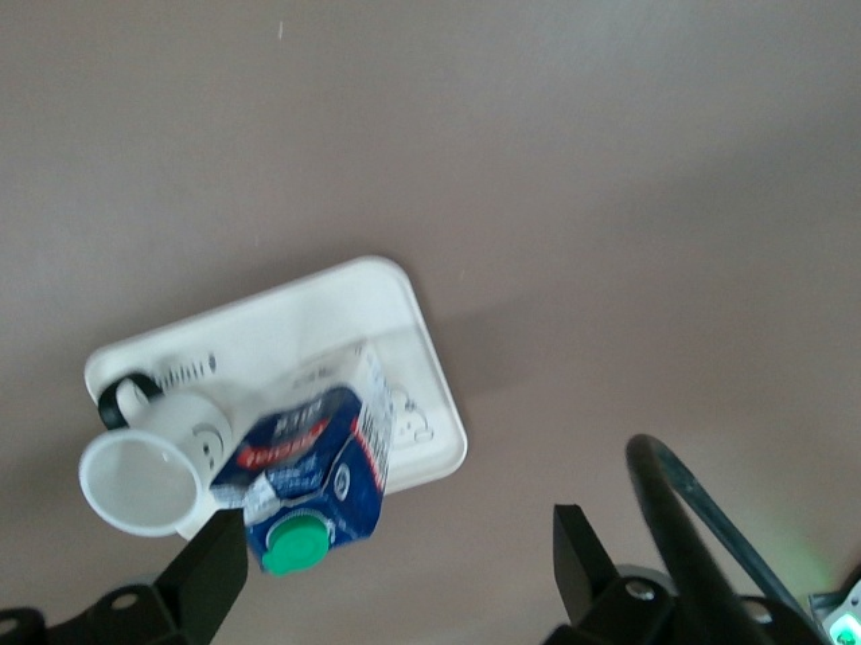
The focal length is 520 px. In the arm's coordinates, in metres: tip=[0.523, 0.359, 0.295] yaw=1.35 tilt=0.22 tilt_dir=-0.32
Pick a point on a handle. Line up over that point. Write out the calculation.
Handle: pixel (109, 406)
Where the gripper would land: (424, 280)
Error right in the image: about -0.246 m
Error up in the image: about -0.081 m
Image right, in the arm's axes = (cos(yaw), sin(yaw)) = (cos(1.35), sin(1.35)) = (0.219, 0.976)
Image up, in the arm's axes = (-sin(yaw), cos(yaw)) = (-0.976, 0.219)
Move = error right * image right + error up * image up = -0.246 * (0.219, 0.976) + (-0.081) * (-0.976, 0.219) = (0.025, -0.258) m
Goal = tip + move = (0.523, 0.359) + (0.025, -0.258) = (0.548, 0.101) m
Distance to move = sqrt(0.025^2 + (-0.258)^2) = 0.259 m
Already lined up (within 0.02 m)? 0.259 >= 0.02, so no
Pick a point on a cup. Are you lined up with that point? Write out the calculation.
Cup: pixel (148, 470)
Where the gripper would land: (424, 280)
Error right in the image: about -0.233 m
Error up in the image: about -0.148 m
Image right, in the arm's axes = (cos(yaw), sin(yaw)) = (cos(1.35), sin(1.35)) = (0.219, 0.976)
Image up, in the arm's axes = (-sin(yaw), cos(yaw)) = (-0.976, 0.219)
Move = error right * image right + error up * image up = -0.233 * (0.219, 0.976) + (-0.148) * (-0.976, 0.219) = (0.093, -0.260) m
Goal = tip + move = (0.523, 0.359) + (0.093, -0.260) = (0.616, 0.099) m
Distance to move = sqrt(0.093^2 + (-0.260)^2) = 0.276 m
Lined up (within 0.02 m)? 0.276 >= 0.02, so no
